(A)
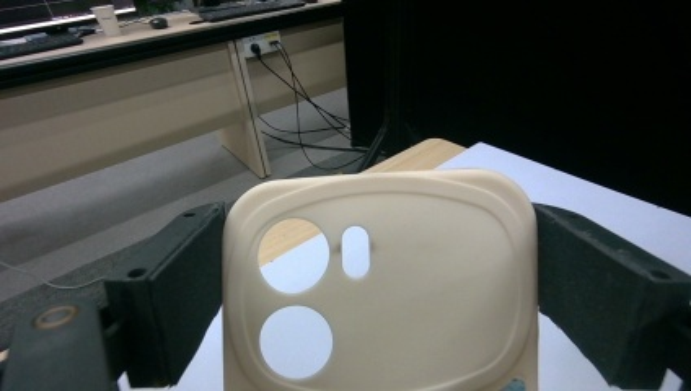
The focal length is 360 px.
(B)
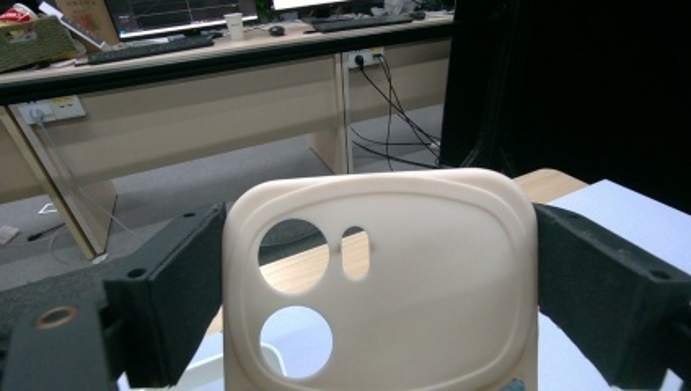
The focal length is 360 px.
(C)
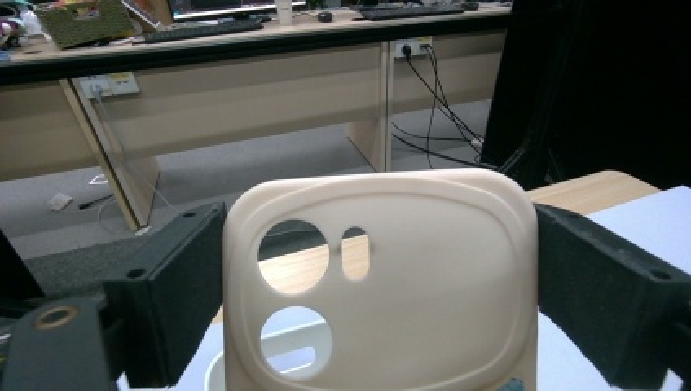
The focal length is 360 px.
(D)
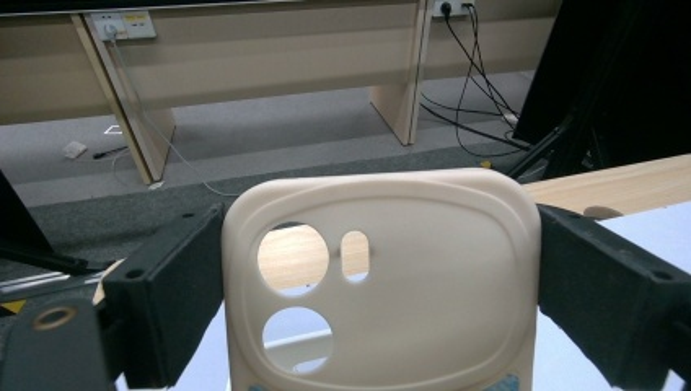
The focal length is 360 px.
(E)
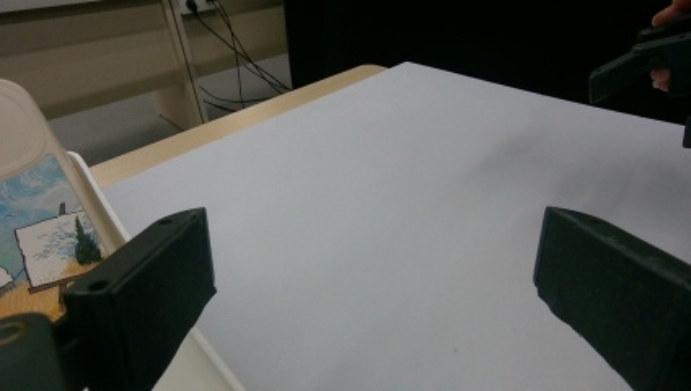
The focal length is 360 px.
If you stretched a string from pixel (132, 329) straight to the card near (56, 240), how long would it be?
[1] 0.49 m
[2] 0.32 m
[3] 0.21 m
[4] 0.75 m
[3] 0.21 m
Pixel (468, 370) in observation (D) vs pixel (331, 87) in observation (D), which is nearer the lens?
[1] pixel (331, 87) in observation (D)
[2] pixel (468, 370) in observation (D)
[2] pixel (468, 370) in observation (D)
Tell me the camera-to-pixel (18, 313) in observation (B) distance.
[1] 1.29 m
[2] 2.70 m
[1] 1.29 m
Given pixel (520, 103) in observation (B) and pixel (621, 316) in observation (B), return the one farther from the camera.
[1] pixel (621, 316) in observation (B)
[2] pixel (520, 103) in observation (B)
[2] pixel (520, 103) in observation (B)
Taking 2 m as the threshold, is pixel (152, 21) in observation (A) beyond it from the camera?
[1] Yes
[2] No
[2] No
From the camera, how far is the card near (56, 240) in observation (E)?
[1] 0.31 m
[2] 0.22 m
[2] 0.22 m
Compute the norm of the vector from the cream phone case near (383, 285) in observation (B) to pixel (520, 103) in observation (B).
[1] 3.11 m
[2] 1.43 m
[2] 1.43 m
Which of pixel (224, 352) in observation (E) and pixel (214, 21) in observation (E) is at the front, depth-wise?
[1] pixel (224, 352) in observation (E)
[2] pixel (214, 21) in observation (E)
[1] pixel (224, 352) in observation (E)
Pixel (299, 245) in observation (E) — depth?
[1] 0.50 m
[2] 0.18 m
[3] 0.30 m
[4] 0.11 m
[3] 0.30 m
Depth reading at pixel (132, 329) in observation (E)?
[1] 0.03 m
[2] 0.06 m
[2] 0.06 m
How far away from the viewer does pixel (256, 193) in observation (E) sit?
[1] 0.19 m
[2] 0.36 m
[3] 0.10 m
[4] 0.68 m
[2] 0.36 m
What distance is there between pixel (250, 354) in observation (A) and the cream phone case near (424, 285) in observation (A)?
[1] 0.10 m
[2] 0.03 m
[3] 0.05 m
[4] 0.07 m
[3] 0.05 m
